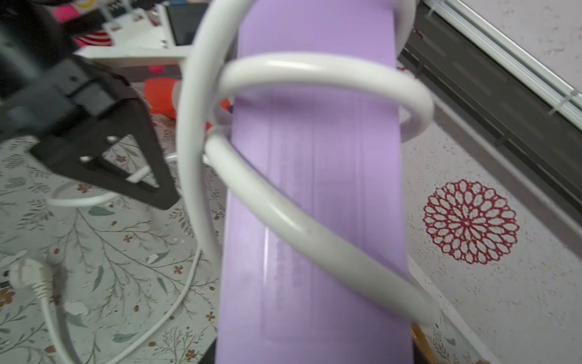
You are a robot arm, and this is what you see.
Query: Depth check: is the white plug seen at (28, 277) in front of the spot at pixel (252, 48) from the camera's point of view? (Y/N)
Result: N
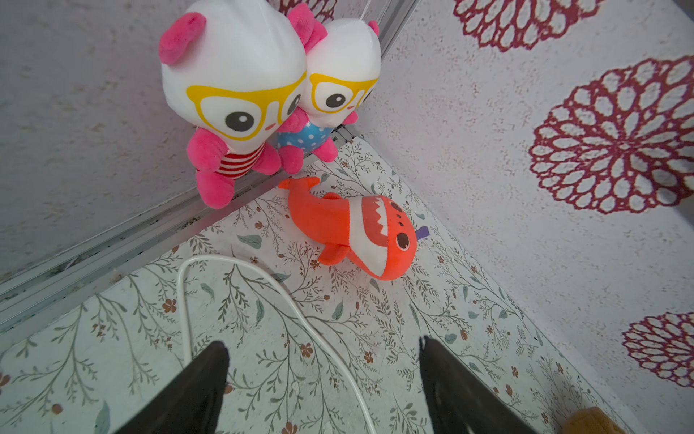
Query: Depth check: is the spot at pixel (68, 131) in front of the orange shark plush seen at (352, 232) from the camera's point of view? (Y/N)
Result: Y
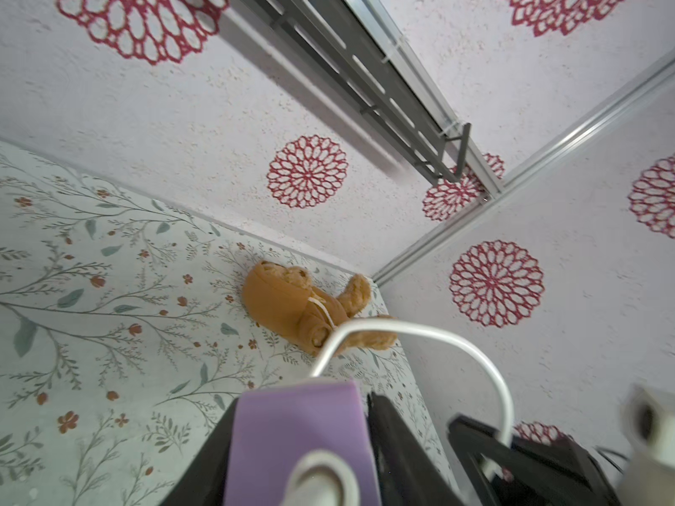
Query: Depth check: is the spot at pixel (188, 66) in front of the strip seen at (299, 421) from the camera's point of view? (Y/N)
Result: N
